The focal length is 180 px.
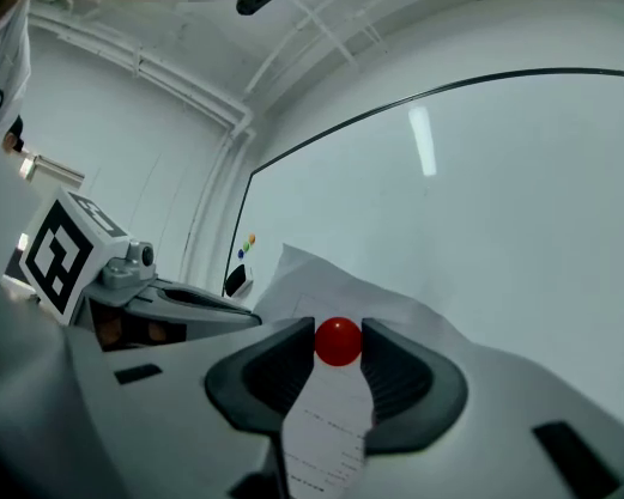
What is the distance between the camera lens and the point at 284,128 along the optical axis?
165.2 cm

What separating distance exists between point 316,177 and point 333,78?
173.2 centimetres

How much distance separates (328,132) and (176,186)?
5.444 feet

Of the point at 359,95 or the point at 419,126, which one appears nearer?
the point at 419,126

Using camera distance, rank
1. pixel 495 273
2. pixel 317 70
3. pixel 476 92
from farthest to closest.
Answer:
1. pixel 317 70
2. pixel 476 92
3. pixel 495 273

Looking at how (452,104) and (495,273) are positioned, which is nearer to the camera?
(495,273)

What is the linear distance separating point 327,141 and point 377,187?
0.216 meters

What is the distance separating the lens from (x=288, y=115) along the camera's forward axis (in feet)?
5.667

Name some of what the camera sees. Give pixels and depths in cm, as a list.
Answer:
- red magnet (338,340): 10.6 cm

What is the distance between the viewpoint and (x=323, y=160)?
0.397 m

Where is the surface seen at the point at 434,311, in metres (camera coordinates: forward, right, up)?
(0.186, 0.146, -0.079)

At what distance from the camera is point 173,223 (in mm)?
1408

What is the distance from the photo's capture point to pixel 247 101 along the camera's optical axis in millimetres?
1612

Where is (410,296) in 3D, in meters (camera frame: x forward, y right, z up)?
(0.218, 0.130, -0.065)

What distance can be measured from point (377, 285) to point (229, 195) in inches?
72.07

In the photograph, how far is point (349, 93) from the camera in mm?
1057

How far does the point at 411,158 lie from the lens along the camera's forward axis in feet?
0.823

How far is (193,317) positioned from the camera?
0.375 feet
